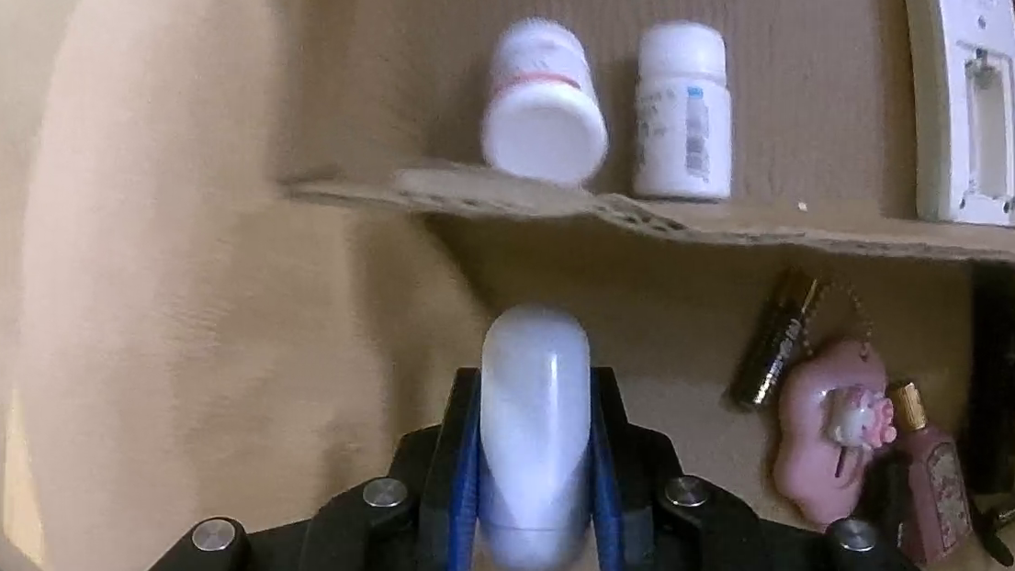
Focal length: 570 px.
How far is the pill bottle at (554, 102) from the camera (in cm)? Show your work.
Real size ≈ 2.4 cm
Opposite edges: (490, 92), (599, 109)
Size in the image = √((599 - 490)² + (109 - 92)²) = 110 px
Depth = focal length × real size / size in the image = 570 × 2.4 / 110 = 12.4 cm
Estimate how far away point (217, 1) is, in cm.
17.3
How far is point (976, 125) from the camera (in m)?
0.15
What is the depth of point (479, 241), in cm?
15.4
